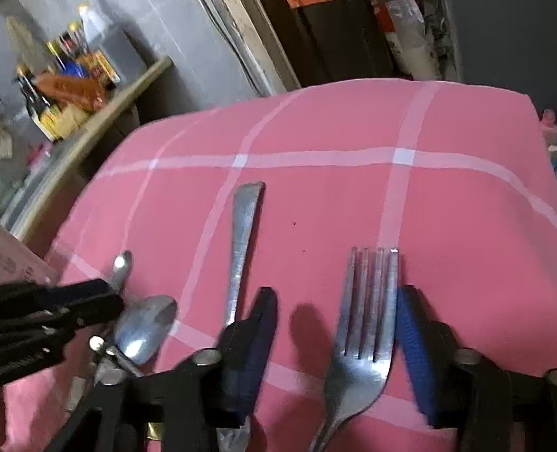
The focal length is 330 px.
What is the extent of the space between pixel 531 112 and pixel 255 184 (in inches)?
6.83

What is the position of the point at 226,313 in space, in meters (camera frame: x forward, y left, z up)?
(0.150, 0.026, -0.041)

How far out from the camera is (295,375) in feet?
0.383

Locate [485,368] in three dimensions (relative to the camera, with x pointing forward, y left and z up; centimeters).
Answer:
(6.4, -5.0, -3.7)

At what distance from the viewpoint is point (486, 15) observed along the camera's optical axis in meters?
0.569

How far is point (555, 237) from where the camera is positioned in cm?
9.1

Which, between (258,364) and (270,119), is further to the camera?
(270,119)

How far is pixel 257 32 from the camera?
22.04 inches

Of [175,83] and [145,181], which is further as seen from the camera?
[175,83]

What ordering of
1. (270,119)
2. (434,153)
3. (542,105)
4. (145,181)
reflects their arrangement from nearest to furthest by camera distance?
(434,153)
(270,119)
(145,181)
(542,105)

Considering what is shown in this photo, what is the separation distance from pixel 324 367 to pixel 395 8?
1.435 m

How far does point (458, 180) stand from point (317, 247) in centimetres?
6.5

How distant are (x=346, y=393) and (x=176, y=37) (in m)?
0.746

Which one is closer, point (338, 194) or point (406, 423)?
point (406, 423)

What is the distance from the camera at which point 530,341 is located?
76 mm

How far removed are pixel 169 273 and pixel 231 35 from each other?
566 mm

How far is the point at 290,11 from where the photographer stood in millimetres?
612

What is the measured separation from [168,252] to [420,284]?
150 mm

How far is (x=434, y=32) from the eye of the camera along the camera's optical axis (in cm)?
116.1

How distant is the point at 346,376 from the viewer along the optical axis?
105 millimetres

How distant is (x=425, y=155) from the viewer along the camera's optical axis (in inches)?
4.97

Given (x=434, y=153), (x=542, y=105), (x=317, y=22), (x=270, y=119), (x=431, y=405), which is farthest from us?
(x=317, y=22)

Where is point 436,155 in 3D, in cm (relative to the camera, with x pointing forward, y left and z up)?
(12.4, -6.6, 3.0)
